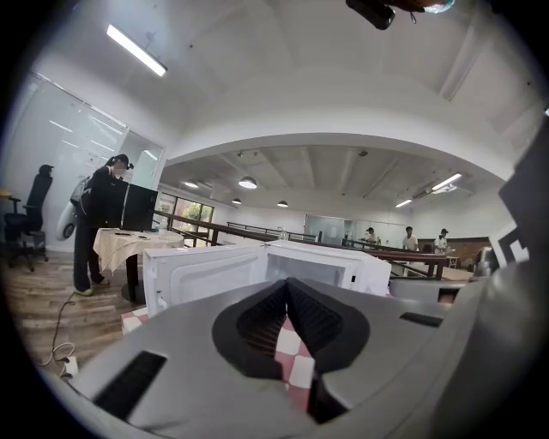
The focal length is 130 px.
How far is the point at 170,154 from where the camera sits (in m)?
2.180

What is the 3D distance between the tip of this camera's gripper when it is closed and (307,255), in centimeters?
32.0

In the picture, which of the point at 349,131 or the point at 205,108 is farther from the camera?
the point at 205,108

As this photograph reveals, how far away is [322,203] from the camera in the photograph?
13.386 feet

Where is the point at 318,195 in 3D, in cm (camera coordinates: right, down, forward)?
(126.7, -68.2, 413.3)

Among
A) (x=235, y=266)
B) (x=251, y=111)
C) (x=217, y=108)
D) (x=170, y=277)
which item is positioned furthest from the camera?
(x=217, y=108)

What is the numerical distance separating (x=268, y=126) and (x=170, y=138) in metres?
2.344

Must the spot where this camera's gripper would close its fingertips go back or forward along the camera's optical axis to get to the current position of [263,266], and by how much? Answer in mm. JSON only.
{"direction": "forward", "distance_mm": 341}

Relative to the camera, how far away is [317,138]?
1.291 metres

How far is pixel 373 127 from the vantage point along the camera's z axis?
1.025 meters

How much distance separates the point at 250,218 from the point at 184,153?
2824 millimetres

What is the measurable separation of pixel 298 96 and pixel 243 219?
150.92 inches

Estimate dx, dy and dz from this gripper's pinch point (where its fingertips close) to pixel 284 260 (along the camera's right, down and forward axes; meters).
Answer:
(0.015, 0.181, 0.565)

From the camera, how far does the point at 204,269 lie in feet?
0.675

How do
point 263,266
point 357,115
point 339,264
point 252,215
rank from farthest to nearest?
point 252,215, point 357,115, point 263,266, point 339,264

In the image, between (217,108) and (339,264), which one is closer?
(339,264)

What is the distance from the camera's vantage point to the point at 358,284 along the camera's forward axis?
329mm

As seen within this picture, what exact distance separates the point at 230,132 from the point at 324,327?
7.090ft

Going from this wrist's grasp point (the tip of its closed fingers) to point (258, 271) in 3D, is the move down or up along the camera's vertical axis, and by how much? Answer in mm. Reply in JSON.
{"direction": "down", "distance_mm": 140}

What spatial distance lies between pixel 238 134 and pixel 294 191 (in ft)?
9.632

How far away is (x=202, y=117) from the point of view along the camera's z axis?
1.963 m

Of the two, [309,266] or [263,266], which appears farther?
[309,266]

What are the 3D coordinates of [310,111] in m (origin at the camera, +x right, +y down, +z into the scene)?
(0.356, -1.259, 1.270)

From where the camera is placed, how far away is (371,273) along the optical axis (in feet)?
1.048

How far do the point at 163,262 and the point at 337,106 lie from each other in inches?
74.35

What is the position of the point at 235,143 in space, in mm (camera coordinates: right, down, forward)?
(-620, -1017, 1611)

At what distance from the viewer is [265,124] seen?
1.440 metres
